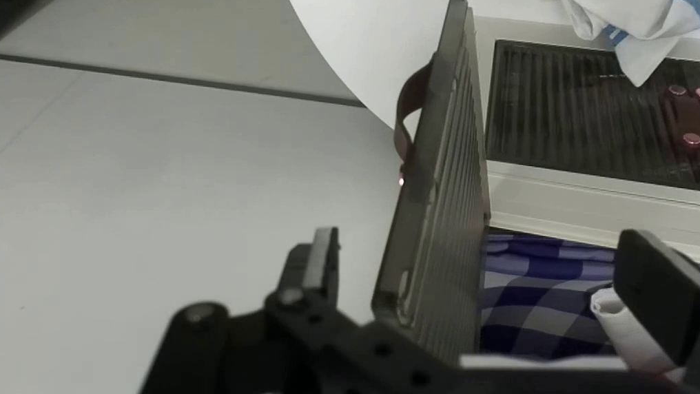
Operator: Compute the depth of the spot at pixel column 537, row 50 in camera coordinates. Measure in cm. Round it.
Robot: Depth: 57 cm.
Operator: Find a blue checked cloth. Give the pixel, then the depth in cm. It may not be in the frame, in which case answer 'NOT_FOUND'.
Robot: column 538, row 301, 48 cm
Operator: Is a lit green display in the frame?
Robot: no
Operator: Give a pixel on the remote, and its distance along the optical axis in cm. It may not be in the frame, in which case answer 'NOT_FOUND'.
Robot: NOT_FOUND
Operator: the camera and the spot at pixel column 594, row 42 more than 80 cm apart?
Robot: no
